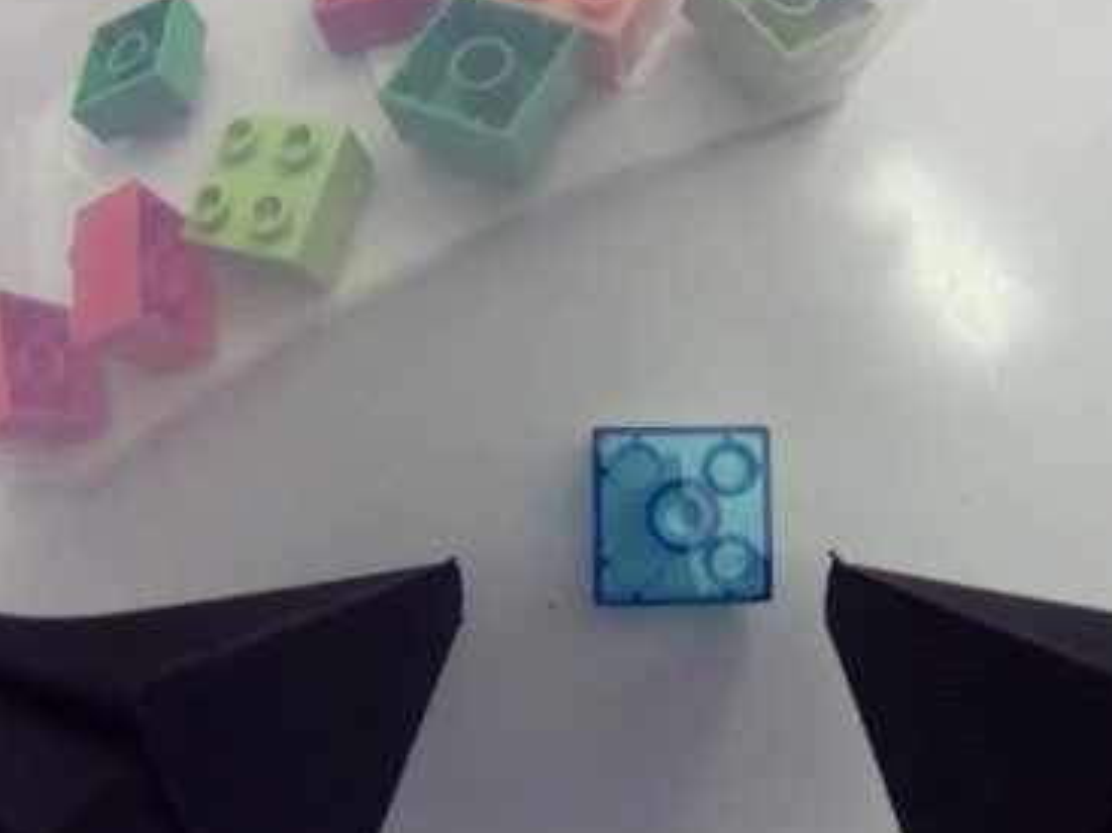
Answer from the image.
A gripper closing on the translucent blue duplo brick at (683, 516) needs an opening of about 3.1cm.
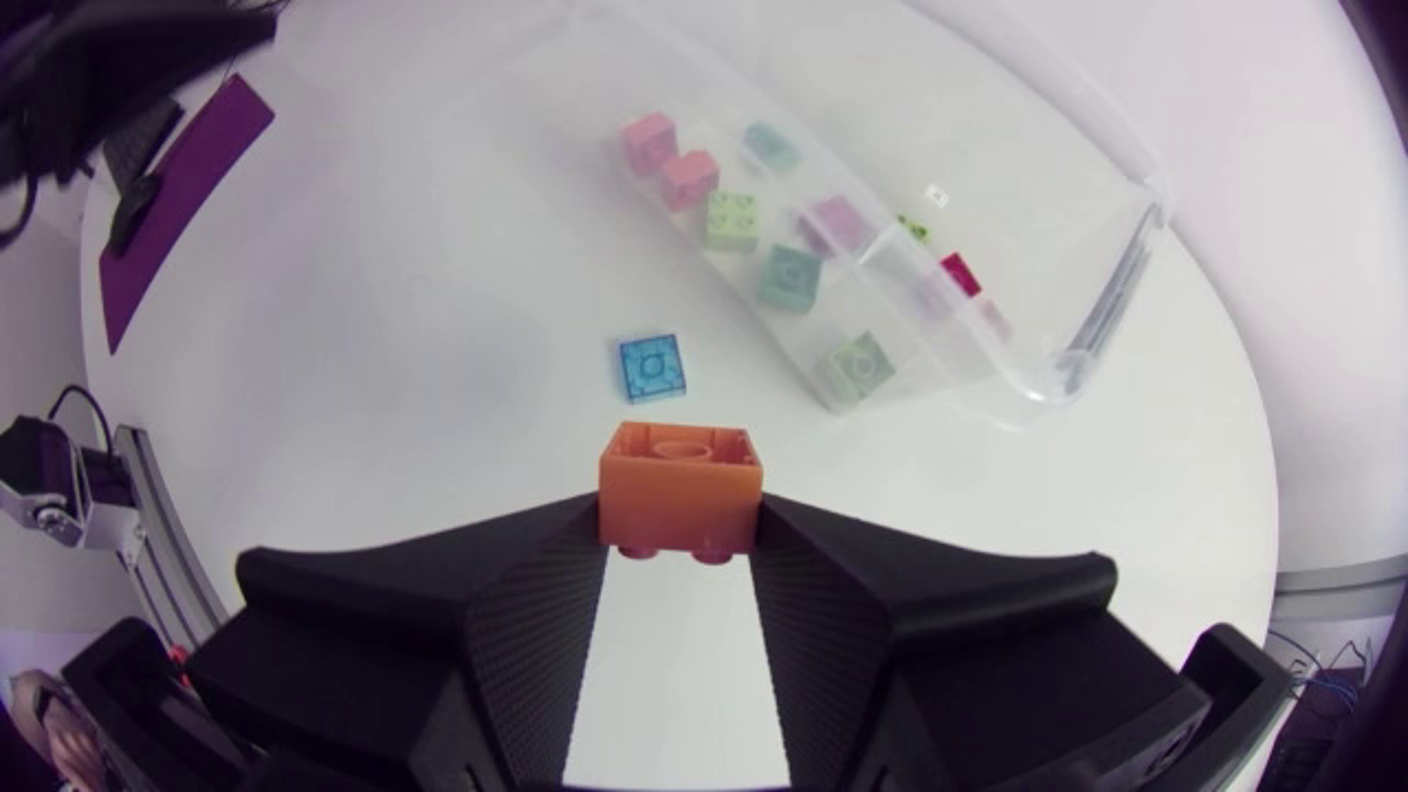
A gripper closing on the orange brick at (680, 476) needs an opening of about 2.9cm.
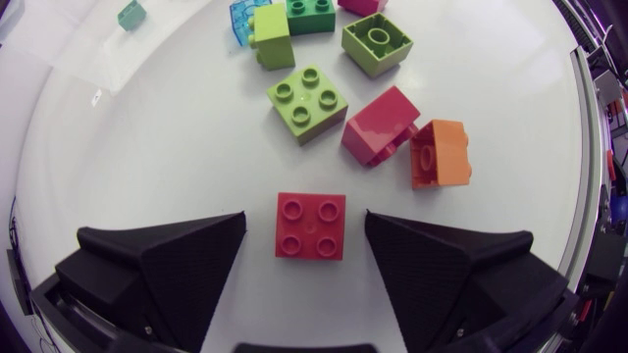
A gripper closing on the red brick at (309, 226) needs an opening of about 3.1cm.
